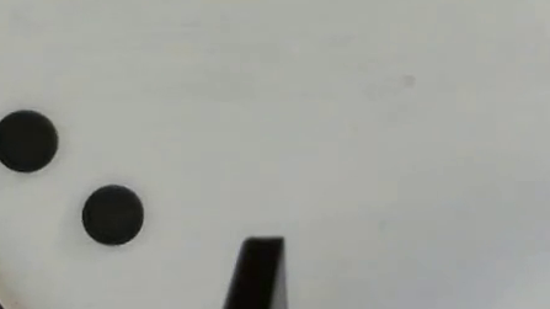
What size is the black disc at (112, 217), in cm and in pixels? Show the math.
True size ≈ 3.3 cm
Edges: (112, 185), (112, 245)
Apparent size = 245 − 185 = 60 px
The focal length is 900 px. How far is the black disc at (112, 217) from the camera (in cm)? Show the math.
Depth = focal length × true size ÷ apparent size = 900 × 3.3 ÷ 60 = 49.5 cm
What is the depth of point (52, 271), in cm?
48.4
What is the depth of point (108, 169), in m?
0.478
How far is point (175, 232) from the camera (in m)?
0.490
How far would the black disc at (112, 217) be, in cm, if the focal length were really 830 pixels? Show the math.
Depth = focal length × true size ÷ apparent size = 830 × 3.3 ÷ 60 = 45.6 cm
